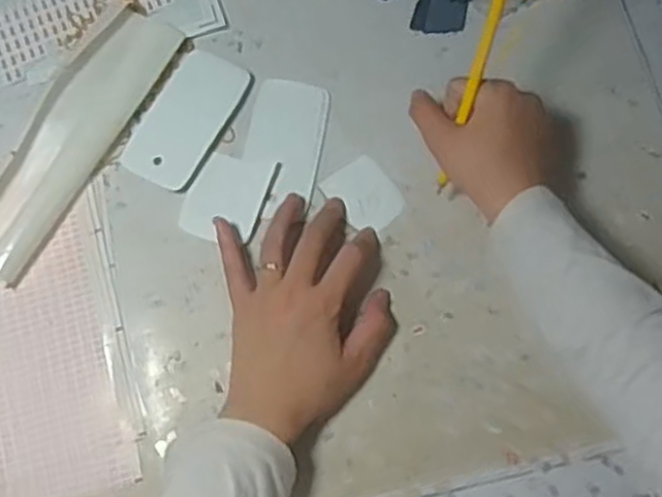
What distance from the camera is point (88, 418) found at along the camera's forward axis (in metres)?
0.497

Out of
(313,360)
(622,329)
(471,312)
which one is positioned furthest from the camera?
(471,312)

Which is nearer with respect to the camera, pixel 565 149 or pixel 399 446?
pixel 399 446

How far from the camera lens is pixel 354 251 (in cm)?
49.2

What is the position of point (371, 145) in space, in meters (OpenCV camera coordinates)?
(0.029, -0.074, 0.546)

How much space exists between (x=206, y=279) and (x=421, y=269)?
144 millimetres

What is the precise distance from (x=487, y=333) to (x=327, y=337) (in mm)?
114

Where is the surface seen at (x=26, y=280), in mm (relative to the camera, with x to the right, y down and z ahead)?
(-198, 20, 517)

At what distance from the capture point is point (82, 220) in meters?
0.527

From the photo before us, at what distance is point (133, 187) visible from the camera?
1.743 ft

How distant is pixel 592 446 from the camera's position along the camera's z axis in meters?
0.493

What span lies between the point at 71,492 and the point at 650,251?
40.5cm

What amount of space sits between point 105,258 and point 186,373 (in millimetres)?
94

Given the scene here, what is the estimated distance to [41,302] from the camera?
0.514 metres

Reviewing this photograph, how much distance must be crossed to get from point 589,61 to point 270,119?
238mm

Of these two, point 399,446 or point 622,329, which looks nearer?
point 622,329

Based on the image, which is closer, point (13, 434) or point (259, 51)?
point (13, 434)

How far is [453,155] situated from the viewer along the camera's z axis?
1.550ft

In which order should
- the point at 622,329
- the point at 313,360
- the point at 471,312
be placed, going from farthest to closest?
the point at 471,312
the point at 313,360
the point at 622,329

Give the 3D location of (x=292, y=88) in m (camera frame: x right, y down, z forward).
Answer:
(-0.027, -0.115, 0.552)

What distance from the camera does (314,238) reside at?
0.494 m

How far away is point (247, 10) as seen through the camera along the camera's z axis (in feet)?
1.866

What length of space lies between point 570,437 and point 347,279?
17.4 cm
